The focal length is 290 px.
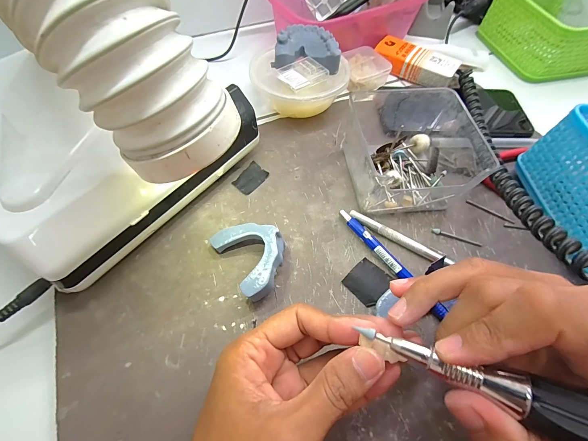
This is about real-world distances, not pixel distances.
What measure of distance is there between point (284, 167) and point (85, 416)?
0.779ft

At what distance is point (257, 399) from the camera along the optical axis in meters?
0.138

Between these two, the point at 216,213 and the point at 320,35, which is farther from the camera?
the point at 320,35

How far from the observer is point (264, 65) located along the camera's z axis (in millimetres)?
303

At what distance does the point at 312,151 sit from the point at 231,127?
6.45 inches

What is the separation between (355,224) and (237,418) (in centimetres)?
16.4

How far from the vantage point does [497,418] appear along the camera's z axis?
11.7 cm

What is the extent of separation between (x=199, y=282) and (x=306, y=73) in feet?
0.737

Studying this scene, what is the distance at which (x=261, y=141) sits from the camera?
301 mm

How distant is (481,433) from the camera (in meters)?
0.119

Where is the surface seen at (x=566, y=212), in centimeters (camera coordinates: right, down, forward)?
(21.9, -0.6, 23.6)

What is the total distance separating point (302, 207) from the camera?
263mm

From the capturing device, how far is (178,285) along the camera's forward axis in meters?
0.221

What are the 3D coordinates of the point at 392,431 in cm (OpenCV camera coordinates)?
(6.2, 13.2, 18.1)

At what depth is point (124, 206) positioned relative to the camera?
7.70 inches

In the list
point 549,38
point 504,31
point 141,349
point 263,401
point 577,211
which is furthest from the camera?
point 504,31

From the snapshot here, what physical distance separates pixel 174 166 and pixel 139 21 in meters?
0.056

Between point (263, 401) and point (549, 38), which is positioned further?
point (549, 38)

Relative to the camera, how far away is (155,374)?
0.623 ft

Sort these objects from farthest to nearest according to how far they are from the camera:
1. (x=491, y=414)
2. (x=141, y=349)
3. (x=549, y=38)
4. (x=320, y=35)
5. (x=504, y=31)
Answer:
(x=504, y=31)
(x=549, y=38)
(x=320, y=35)
(x=141, y=349)
(x=491, y=414)

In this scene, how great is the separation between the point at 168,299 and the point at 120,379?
0.056 metres

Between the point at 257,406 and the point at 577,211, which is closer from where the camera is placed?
the point at 257,406

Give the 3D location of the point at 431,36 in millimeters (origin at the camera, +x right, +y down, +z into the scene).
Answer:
(194, -261, 415)
